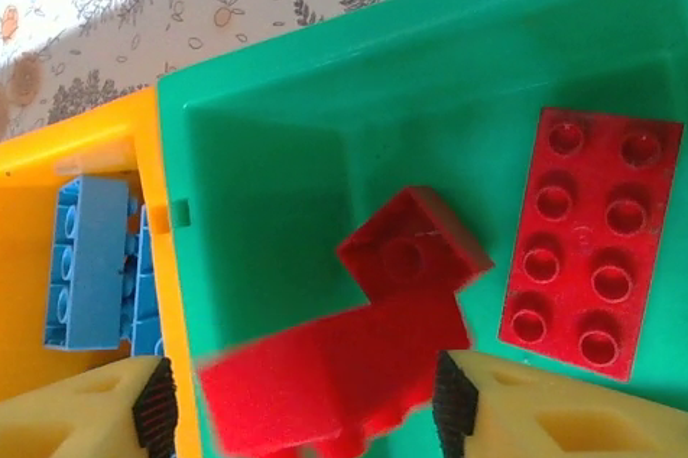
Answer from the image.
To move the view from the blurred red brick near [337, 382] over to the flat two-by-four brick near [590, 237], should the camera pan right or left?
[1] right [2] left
1
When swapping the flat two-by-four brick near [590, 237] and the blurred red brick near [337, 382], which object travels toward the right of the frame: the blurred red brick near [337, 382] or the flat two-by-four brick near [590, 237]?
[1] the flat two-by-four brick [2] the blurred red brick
2
